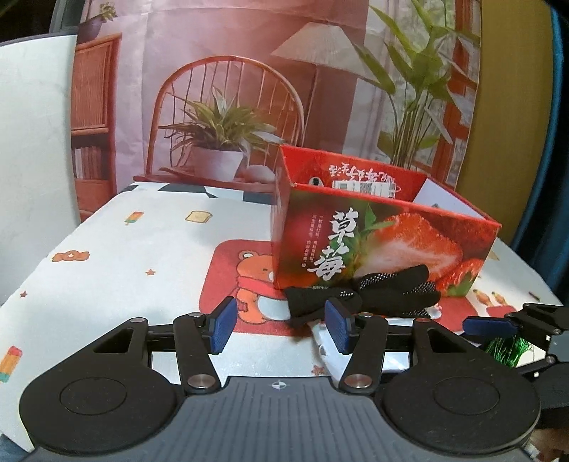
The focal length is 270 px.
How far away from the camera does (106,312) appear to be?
220 millimetres

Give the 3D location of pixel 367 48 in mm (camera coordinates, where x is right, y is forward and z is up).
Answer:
(212, 510, 472)

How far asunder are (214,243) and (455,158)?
28.13 inches

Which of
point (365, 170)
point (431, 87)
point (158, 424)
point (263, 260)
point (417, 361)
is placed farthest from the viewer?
point (431, 87)

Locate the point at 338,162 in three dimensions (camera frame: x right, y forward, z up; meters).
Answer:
(0.097, 0.438, 0.130)

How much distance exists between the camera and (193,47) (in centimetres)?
49.8

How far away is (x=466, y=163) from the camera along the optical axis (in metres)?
0.643

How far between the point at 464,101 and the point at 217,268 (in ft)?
2.570

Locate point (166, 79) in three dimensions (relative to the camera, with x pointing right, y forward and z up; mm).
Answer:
(-290, 533, 400)

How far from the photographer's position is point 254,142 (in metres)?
0.631

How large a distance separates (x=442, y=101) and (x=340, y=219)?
61.5 centimetres

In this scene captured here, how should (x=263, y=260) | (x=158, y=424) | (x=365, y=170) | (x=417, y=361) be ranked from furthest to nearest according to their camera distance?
1. (x=365, y=170)
2. (x=263, y=260)
3. (x=417, y=361)
4. (x=158, y=424)

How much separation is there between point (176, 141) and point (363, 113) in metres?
0.484

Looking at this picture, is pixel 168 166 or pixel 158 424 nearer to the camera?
pixel 158 424

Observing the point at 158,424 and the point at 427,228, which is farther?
the point at 427,228

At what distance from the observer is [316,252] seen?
270mm

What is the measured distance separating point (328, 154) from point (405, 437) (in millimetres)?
436

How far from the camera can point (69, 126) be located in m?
0.650

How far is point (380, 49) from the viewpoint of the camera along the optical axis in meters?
0.509

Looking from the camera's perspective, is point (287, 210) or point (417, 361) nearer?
point (417, 361)

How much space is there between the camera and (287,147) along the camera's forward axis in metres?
0.422

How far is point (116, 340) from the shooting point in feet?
0.248

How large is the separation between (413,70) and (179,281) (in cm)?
71.6
